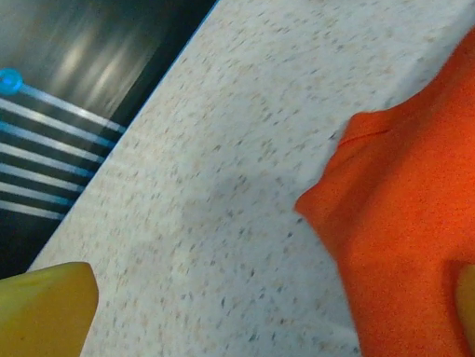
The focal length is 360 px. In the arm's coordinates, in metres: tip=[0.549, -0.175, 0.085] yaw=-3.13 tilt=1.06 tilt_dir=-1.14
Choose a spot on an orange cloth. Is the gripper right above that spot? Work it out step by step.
Orange cloth: at (445, 180)
Spot straight below the gripper: (375, 299)
Error right in the picture ≈ 0.041 m
Error up in the picture ≈ 0.028 m
Picture right, in the arm's axes = (cos(yaw), sin(yaw)) = (cos(-3.13), sin(-3.13)) = (-1.000, -0.012)
Picture up, in the arm's axes = (-sin(yaw), cos(yaw)) = (0.012, -1.000)
Move = error right × picture right + error up × picture up = 0.041 × (-1.000, -0.012) + 0.028 × (0.012, -1.000) = (-0.041, -0.028) m
Goal = tip + move = (0.549, -0.175) + (-0.041, -0.028) = (0.508, -0.203) m
Length of the move = √((-0.041)² + (-0.028)²) = 0.050 m
Lined up (within 0.02 m)? 0.050 ≥ 0.02, so no
